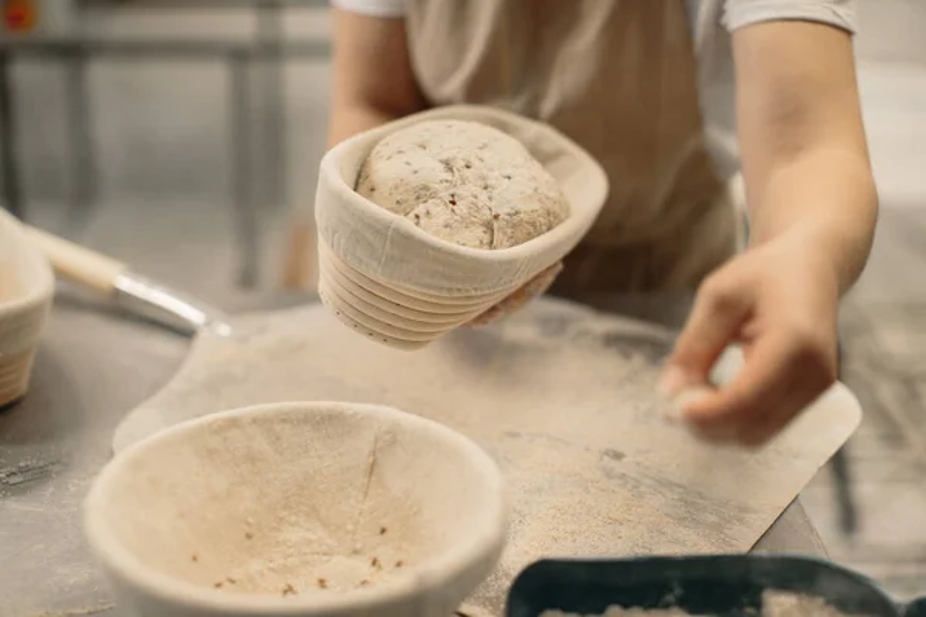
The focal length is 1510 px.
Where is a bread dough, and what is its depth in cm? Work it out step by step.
Pixel: (463, 184)
Endpoints: (366, 161), (568, 210)
Apparent size = sqrt((568 - 366)**2 + (210 - 161)**2) = 208 px
Real size ~ 15.0 cm
Depth = focal length * real size / apparent size = 1510 * 15.0 / 208 = 108.9 cm
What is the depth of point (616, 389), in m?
1.271
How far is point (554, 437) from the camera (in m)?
1.189
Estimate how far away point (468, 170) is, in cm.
109.7
